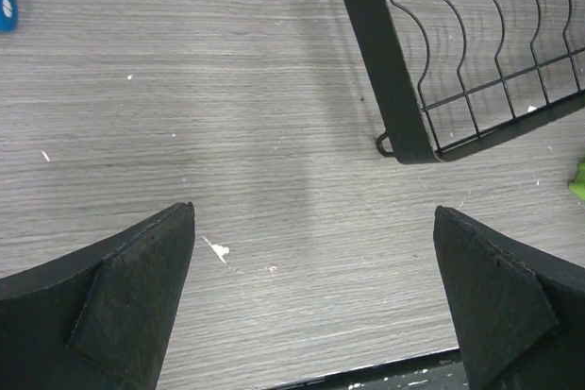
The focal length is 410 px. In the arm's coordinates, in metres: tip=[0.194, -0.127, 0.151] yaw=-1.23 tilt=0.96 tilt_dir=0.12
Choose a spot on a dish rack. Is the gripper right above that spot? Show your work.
Dish rack: pixel (509, 30)
Spot straight below the gripper: (255, 201)
Error right in the picture ≈ 0.209 m
Error up in the picture ≈ 0.141 m
Picture right, in the arm's axes = (cos(yaw), sin(yaw)) = (cos(-1.23), sin(-1.23)) = (0.334, -0.942)
Picture up, in the arm's axes = (-sin(yaw), cos(yaw)) = (0.942, 0.334)
Move = error right * picture right + error up * picture up = 0.209 * (0.334, -0.942) + 0.141 * (0.942, 0.334) = (0.203, -0.150) m
Goal = tip + move = (0.194, -0.127) + (0.203, -0.150) = (0.397, -0.277) m
Distance to move = sqrt(0.203^2 + (-0.150)^2) = 0.252 m
Lined up (within 0.02 m)? 0.252 >= 0.02, so no
